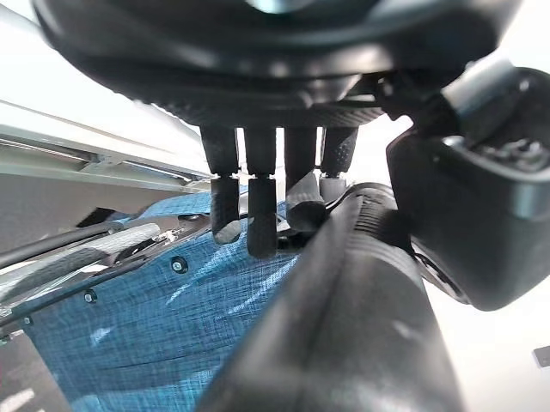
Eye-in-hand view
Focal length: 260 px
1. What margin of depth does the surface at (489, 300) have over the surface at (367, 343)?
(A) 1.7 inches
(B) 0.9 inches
(B)
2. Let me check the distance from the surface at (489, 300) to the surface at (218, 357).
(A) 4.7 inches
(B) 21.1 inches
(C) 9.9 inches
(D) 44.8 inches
(C)
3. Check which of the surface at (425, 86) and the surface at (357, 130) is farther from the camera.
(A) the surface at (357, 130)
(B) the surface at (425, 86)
(A)
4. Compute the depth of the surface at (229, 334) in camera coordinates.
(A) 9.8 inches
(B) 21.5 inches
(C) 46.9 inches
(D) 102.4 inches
(A)
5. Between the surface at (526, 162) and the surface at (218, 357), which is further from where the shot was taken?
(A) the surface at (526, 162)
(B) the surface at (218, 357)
(B)
